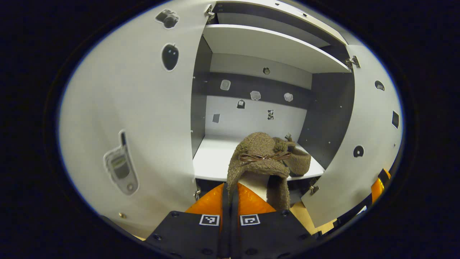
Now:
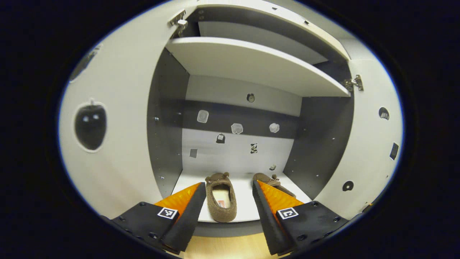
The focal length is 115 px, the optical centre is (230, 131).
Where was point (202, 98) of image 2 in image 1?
[224, 70]
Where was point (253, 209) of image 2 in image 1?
hidden
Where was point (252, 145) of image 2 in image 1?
[269, 111]
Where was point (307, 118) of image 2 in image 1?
[317, 91]
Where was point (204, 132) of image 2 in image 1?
[226, 98]
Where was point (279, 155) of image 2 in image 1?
[293, 123]
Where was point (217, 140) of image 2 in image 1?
[237, 105]
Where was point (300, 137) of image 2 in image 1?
[312, 108]
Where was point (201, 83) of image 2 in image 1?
[223, 59]
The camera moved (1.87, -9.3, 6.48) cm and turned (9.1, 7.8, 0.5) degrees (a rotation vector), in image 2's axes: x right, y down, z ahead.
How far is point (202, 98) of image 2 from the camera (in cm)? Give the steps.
In image 1: (224, 70)
Lens distortion: too large to triangulate
Depth ≈ 42.6 cm
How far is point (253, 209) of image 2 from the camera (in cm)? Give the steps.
In image 1: hidden, so can't triangulate
Depth ≈ 30.6 cm
